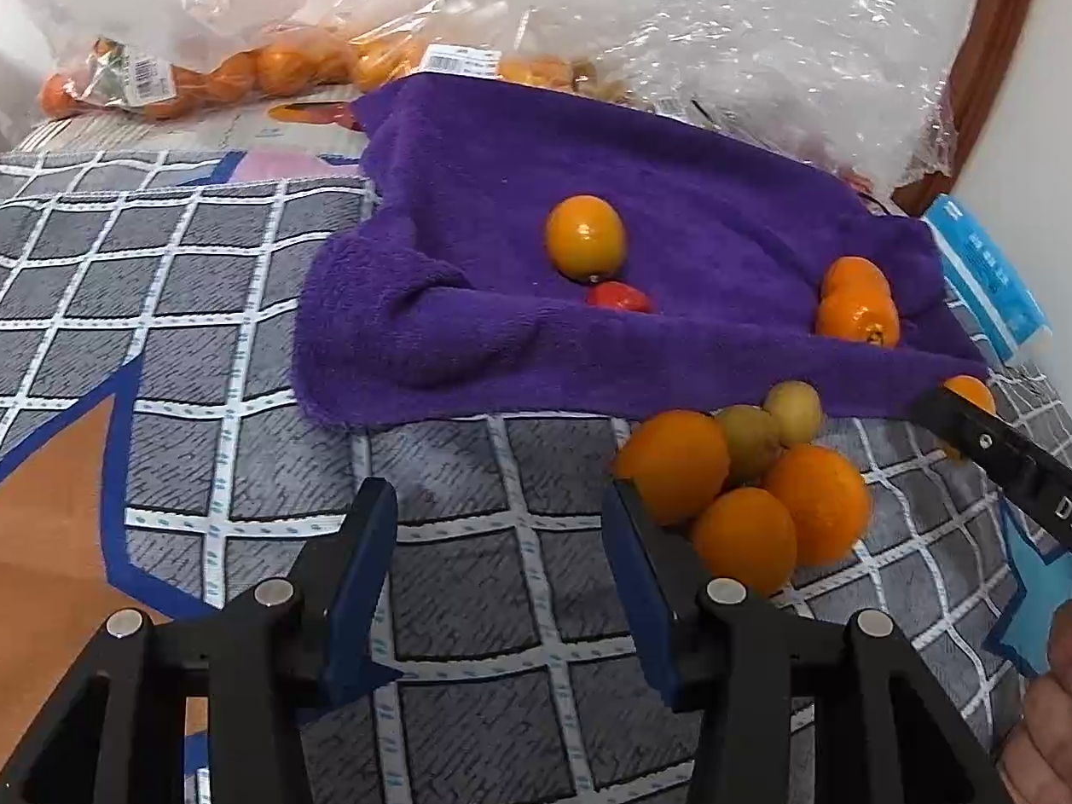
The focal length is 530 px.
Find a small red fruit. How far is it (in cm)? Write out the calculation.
Pixel: (623, 295)
Endpoints: (589, 291), (650, 301)
Apparent span = √((650 - 589)² + (301 - 291)²) = 62 px
Actual span ≈ 2.2 cm
Depth = focal length × actual span / apparent span = 530 × 2.2 / 62 = 18.8 cm
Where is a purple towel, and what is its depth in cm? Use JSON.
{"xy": [438, 307], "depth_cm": 13.6}
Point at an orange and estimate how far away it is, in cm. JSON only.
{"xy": [827, 499], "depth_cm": 13.2}
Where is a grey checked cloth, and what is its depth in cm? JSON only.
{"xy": [518, 745], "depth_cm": 9.3}
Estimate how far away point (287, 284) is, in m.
0.17
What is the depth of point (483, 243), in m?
0.21
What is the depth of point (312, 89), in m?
0.32
